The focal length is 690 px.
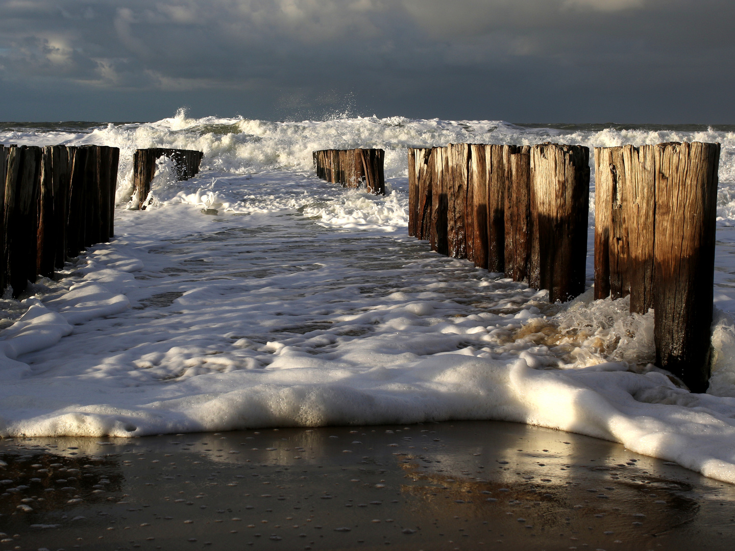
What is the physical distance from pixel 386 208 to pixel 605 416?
26.7 ft

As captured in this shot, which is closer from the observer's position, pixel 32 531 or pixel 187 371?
pixel 32 531

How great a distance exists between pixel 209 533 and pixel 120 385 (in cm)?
159

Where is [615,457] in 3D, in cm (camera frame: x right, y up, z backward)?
(94, -69, -265)

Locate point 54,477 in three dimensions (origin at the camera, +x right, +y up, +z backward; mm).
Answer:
(-1080, -698, -2339)

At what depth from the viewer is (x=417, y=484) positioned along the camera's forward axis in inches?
92.2

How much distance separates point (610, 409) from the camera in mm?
2975

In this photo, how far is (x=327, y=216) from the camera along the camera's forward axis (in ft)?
35.6

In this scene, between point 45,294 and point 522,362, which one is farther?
point 45,294

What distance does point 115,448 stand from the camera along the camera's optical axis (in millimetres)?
2636

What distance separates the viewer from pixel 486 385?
3.24 meters

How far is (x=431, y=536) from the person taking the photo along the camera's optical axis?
6.49ft

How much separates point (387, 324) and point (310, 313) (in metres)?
0.62

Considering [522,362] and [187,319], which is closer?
[522,362]

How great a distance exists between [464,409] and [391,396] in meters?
0.33

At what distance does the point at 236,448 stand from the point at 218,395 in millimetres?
456

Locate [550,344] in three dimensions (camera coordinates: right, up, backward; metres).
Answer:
(1.04, -0.39, -3.93)

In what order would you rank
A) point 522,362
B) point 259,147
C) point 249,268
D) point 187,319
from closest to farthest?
point 522,362, point 187,319, point 249,268, point 259,147

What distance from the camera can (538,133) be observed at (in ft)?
97.5

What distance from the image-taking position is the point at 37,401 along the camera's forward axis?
3.01 meters

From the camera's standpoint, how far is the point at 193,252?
25.0 feet

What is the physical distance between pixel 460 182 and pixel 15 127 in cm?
3324

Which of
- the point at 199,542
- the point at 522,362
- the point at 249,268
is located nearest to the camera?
the point at 199,542
